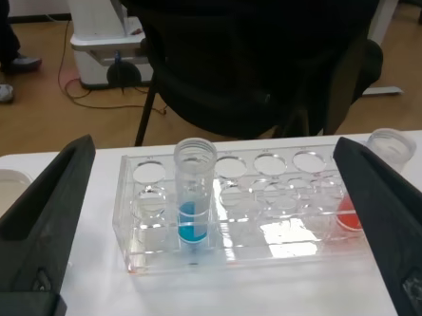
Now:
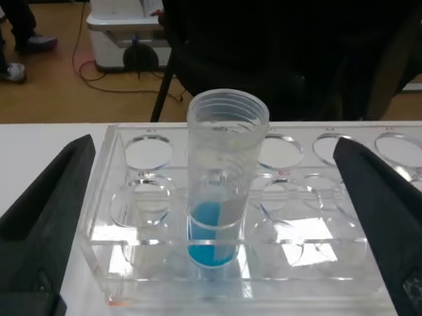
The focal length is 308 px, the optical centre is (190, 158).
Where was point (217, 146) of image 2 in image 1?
[190, 170]
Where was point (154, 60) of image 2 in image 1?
[137, 76]
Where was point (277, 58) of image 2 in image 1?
[245, 80]
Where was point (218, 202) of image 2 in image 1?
[193, 201]
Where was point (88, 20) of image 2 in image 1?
[72, 41]
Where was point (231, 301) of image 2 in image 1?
[209, 264]
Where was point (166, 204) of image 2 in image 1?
[163, 206]
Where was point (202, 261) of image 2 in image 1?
[187, 238]
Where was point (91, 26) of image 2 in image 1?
[75, 46]
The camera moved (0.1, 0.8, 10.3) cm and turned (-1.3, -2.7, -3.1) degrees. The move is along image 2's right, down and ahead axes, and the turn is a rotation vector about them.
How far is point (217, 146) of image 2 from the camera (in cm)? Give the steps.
Match in image 1: (190, 170)
Lens distortion: small
With the camera's turn undone = (190, 170) rotated by (1.3, 2.7, 3.1) degrees = (204, 163)
Parallax in y = 163 - 146 = 17 px
Pixels from centre = 163 - 158 = 5 px
Depth = (focal length * move down - pixels from centre * move ahead) / parallax = (308 * 0.8 - 5 * 10.3) / 17 = (246.4 - 51.5) / 17 = 194.9 / 17 = 11.5 cm
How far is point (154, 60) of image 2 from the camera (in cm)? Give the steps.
Match in image 1: (137, 76)
Lens distortion: small
With the camera's turn undone = (137, 76) rotated by (1.3, 2.7, 3.1) degrees = (156, 67)
Parallax in y = 67 - 60 = 7 px, too small to triangulate
Estimated depth ≈ 177.0 cm
